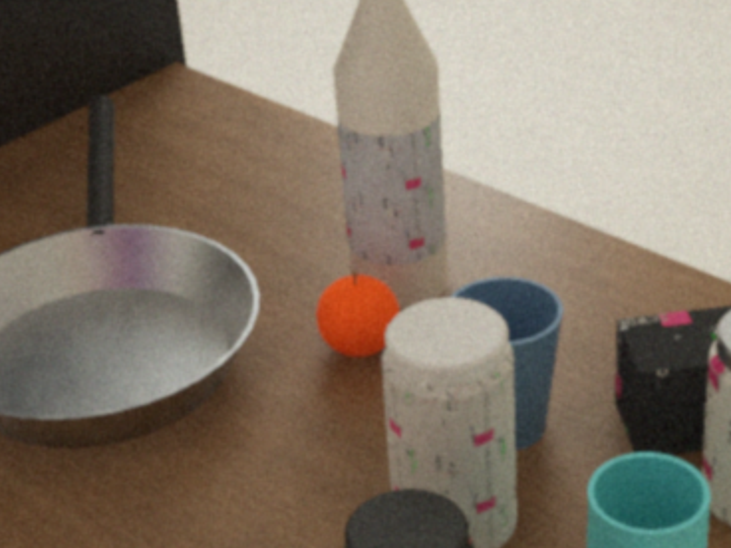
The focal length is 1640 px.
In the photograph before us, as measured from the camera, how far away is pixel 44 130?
1527 millimetres

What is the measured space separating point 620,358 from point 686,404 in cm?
5.9

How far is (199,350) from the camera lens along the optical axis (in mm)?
1217

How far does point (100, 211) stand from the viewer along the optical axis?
1.306m

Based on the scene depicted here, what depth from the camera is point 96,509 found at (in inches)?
42.70

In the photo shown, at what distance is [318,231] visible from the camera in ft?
4.432

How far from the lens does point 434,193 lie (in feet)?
3.974

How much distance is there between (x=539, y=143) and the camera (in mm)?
2880

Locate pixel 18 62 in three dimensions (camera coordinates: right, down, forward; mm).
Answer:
(-309, -189, 1486)

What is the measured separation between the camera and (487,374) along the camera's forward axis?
0.944 meters

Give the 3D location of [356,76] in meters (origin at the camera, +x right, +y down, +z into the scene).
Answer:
(-0.006, -0.139, 1.153)

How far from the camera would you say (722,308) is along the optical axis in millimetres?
1098

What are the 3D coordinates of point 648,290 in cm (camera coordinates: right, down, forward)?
(21.7, 1.3, 124.9)
